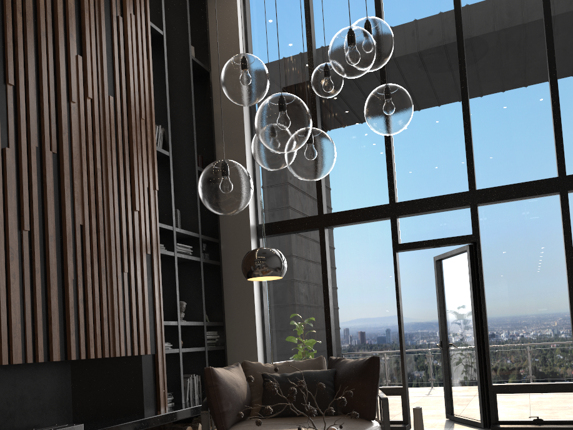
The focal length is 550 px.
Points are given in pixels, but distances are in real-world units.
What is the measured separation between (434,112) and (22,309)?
15.3ft

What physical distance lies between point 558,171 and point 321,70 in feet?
12.2

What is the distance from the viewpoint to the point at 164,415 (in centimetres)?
474

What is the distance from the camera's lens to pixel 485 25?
6311 millimetres

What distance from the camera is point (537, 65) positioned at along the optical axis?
19.7 ft

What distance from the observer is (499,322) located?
5618mm

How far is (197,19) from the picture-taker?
24.7 ft

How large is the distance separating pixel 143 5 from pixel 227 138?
1764 mm

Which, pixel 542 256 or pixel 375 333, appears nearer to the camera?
pixel 542 256

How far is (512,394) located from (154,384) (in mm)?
3618

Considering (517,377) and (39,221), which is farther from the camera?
(517,377)

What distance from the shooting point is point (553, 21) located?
19.8ft

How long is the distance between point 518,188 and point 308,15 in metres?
3.28

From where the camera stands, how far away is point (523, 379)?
17.7 feet

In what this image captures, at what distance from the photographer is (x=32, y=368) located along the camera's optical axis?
432 centimetres

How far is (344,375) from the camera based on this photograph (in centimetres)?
435

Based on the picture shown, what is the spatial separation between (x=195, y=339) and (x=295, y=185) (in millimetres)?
2232

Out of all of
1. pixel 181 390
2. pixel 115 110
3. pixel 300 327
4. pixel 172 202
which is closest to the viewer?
pixel 115 110

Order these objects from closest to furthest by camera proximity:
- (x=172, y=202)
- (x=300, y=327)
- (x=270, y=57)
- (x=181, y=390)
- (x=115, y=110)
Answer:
(x=115, y=110)
(x=181, y=390)
(x=172, y=202)
(x=300, y=327)
(x=270, y=57)

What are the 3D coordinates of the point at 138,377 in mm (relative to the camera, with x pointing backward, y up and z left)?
(-4852, -1473, 1361)

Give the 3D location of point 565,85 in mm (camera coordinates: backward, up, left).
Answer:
(-5849, 1292, -2831)

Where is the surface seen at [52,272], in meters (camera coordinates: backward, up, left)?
(-4.11, -0.43, 1.76)

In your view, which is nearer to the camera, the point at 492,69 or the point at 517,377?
the point at 517,377
